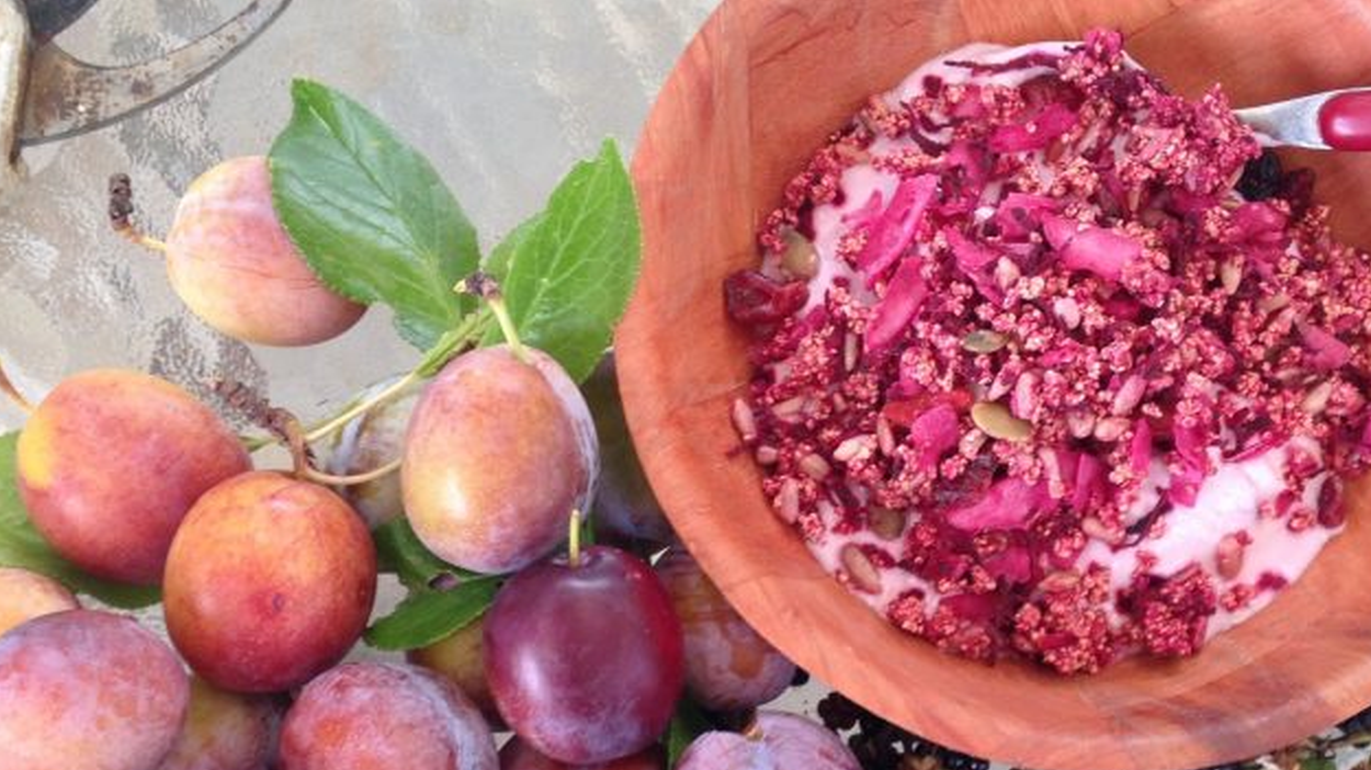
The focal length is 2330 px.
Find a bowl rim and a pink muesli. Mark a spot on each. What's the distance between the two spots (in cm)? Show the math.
Bowl rim: at (1029, 683), depth ≈ 38.5 cm
Pink muesli: at (1056, 363), depth ≈ 38.6 cm
Offset in the image plane ≈ 5.3 cm
Depth offset = 38.6 - 38.5 = 0.1 cm
Straight-line distance = sqrt(offset in the image plane^2 + depth offset^2) = sqrt(5.3^2 + 0.1^2) = 5.3 cm
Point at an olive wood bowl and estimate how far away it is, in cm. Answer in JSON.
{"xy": [1190, 34], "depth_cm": 41.2}
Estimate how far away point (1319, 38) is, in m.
0.404
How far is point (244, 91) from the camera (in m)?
0.463
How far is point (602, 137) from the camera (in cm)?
46.4
